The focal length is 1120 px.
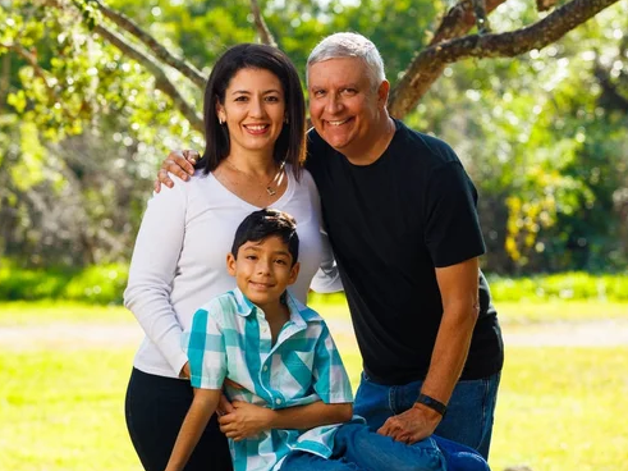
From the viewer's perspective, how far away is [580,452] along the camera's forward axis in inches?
303

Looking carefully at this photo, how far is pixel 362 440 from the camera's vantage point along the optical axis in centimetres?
310

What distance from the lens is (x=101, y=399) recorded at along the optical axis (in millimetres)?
9699

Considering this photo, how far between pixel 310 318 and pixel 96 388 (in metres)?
7.36

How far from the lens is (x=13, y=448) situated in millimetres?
7838

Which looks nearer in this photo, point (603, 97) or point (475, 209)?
point (475, 209)

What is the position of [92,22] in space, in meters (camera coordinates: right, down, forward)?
(-1.02, -0.98, 5.17)

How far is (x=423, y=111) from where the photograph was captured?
19751mm

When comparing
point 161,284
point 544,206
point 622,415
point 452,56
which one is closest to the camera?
point 161,284

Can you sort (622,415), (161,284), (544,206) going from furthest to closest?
1. (544,206)
2. (622,415)
3. (161,284)

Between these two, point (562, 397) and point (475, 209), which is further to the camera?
point (562, 397)

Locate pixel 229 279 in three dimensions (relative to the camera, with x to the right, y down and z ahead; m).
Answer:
(-0.24, 0.13, 3.24)

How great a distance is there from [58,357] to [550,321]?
6190 mm

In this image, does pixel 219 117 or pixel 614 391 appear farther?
pixel 614 391

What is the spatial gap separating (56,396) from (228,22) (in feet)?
37.9

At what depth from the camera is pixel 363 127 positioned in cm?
333

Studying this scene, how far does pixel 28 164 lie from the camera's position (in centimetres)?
1627

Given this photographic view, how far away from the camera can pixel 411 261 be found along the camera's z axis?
11.1 feet

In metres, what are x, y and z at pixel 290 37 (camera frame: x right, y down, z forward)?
(-0.40, -3.43, 19.47)

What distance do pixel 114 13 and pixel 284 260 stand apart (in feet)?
10.5

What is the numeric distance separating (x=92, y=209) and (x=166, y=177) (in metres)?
15.3

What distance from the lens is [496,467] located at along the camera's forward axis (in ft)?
24.2

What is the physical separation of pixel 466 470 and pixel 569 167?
53.0 feet
